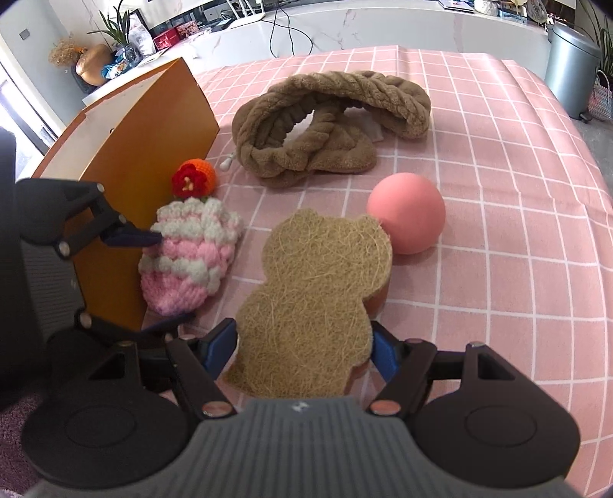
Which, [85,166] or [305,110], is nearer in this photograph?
[305,110]

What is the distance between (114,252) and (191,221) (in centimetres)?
7.0

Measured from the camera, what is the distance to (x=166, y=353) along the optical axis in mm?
89

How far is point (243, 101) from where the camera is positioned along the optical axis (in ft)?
1.212

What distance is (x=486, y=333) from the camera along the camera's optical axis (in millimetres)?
157

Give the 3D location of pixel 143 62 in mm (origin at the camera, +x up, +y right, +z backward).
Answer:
(1282, -1039, -1326)

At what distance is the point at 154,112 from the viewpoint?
224mm

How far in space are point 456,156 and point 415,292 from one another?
145 millimetres

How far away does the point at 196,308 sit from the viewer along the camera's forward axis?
0.211m

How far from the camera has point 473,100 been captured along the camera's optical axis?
0.266m

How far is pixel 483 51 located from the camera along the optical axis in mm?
839

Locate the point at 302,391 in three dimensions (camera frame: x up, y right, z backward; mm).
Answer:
(-58, 0, -115)

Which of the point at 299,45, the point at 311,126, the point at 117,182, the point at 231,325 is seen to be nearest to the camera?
the point at 231,325

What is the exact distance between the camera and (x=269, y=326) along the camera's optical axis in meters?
0.136

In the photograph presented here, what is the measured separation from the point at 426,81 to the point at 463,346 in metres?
0.332

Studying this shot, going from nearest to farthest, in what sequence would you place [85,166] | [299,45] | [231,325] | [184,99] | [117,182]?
[231,325], [117,182], [184,99], [85,166], [299,45]

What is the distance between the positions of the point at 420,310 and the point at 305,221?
0.096m

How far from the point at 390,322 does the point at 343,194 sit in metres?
0.116

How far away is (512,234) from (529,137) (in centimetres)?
14.8

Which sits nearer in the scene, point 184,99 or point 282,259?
point 282,259

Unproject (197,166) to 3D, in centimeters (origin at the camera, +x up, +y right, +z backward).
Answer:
(8.7, -9.9, -24.7)

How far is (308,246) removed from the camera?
15.7cm

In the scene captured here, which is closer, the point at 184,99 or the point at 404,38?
the point at 184,99
